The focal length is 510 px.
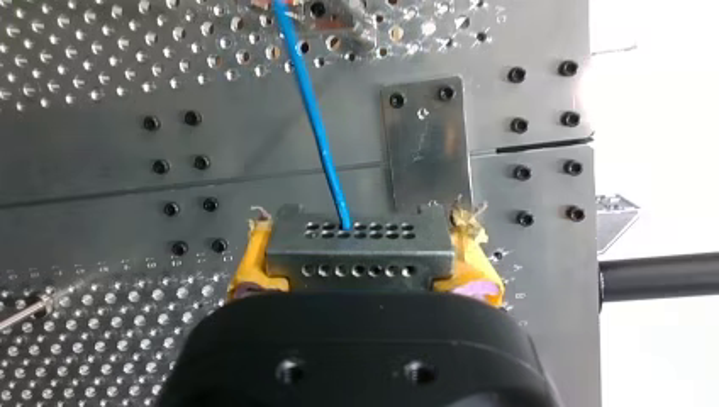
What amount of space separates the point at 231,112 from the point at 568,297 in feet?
0.873

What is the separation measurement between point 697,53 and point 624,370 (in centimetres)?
23.2

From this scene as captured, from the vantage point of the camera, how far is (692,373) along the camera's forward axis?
15.37 inches

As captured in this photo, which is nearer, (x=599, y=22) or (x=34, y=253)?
(x=599, y=22)

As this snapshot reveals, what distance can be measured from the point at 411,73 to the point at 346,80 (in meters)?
0.043

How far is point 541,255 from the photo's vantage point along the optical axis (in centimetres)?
35.5

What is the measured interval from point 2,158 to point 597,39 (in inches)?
16.82

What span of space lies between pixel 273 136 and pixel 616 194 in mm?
238

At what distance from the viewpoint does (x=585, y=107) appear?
323mm

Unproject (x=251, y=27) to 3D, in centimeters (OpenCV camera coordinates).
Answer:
(-7.1, -12.3, 33.2)

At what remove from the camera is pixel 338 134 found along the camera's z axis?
0.354 meters

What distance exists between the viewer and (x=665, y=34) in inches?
12.68

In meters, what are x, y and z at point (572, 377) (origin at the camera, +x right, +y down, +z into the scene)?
(0.154, 0.116, 0.374)

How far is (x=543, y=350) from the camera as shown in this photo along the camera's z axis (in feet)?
1.221

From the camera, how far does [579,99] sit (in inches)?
12.70

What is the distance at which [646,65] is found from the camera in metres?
0.328

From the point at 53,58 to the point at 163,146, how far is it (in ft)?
0.320

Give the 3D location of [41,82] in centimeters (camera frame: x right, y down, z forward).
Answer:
(-22.7, -9.6, 36.3)

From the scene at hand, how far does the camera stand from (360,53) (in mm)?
336
